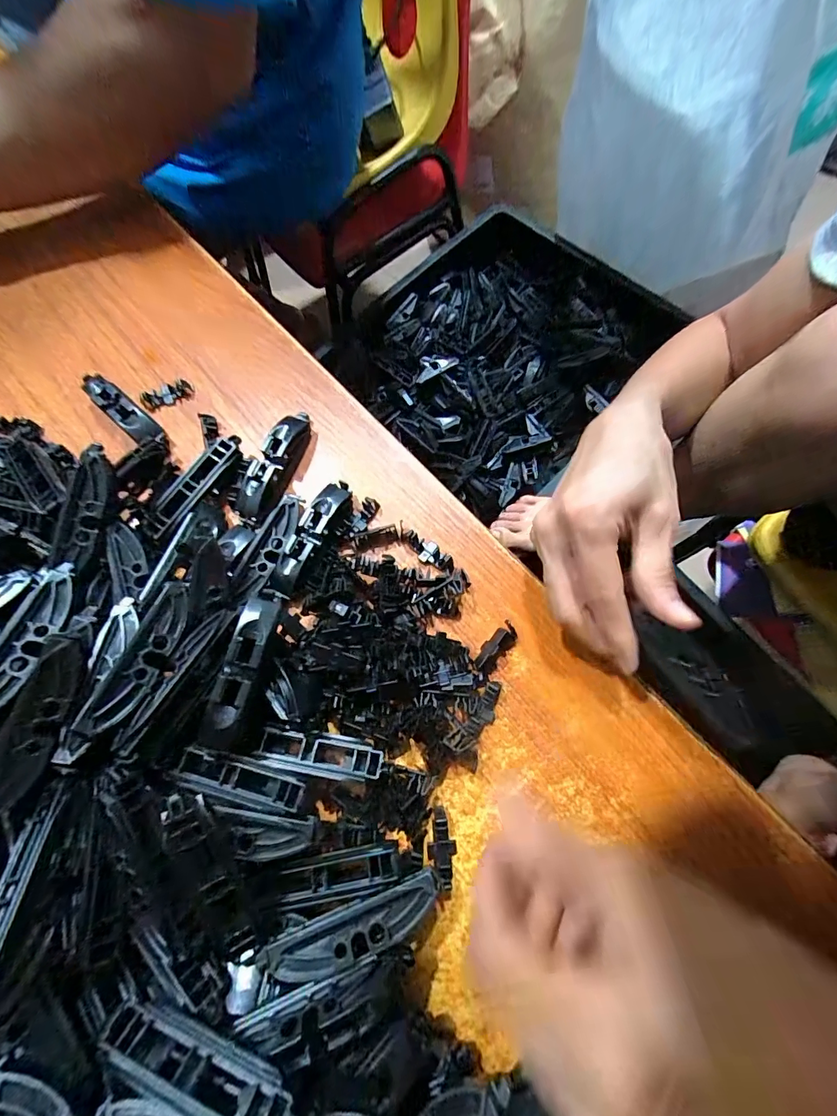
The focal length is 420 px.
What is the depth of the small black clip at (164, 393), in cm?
29.5
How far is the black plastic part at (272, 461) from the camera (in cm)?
26.9
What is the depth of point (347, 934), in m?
0.18
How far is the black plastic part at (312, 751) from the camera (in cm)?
21.4
